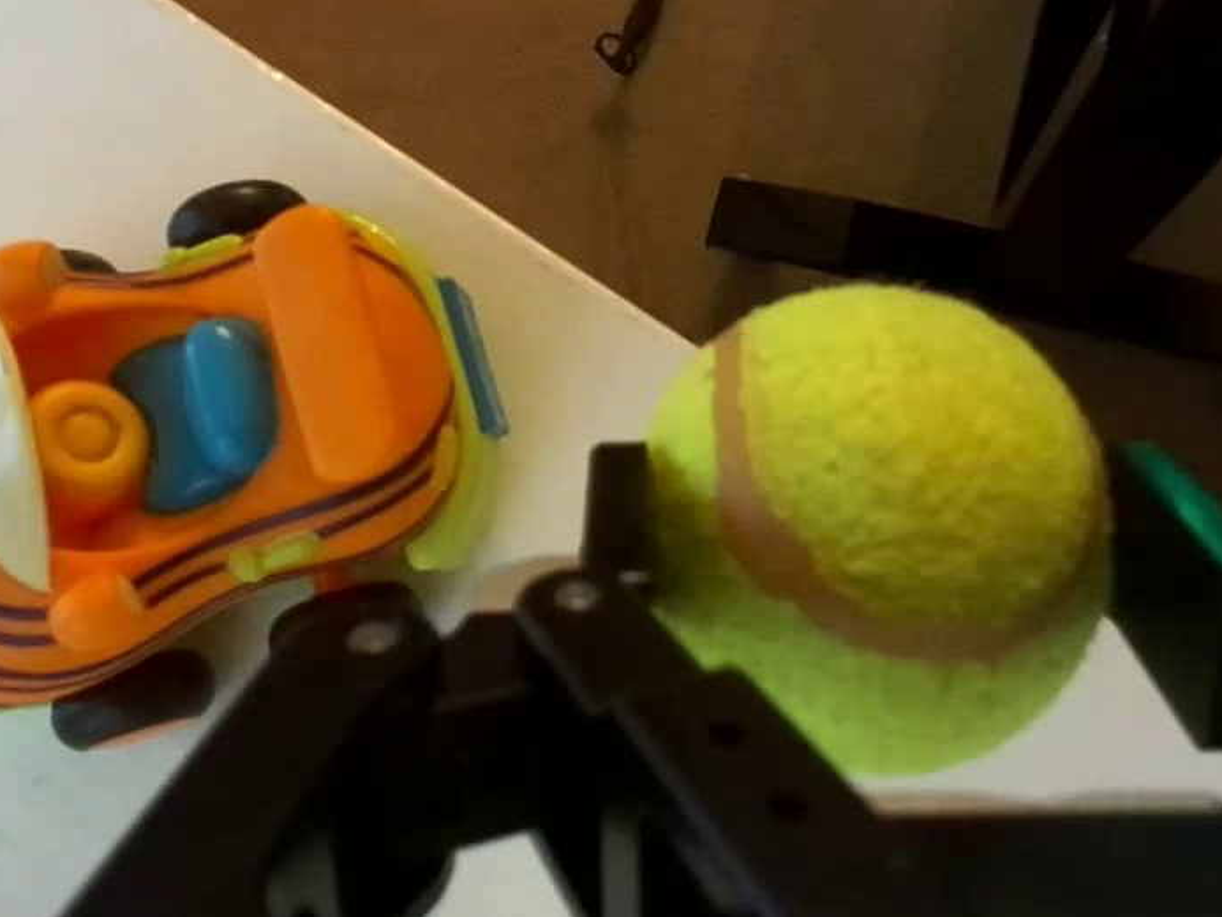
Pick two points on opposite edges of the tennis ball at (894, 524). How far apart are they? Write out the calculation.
Physical size ≈ 5.7 cm
Edge pixels: (686, 369), (1079, 662)
Size in pixels = √((1079 - 686)² + (662 - 369)²) = 490 px
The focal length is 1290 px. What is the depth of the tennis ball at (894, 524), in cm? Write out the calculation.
Depth = focal length × physical size / size in pixels = 1290 × 5.7 / 490 = 15.0 cm
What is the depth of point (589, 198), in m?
1.433
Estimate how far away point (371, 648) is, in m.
0.114
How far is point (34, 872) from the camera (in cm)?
25.9
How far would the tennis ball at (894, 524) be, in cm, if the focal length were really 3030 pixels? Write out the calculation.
Depth = focal length × physical size / size in pixels = 3030 × 5.7 / 490 = 35.2 cm
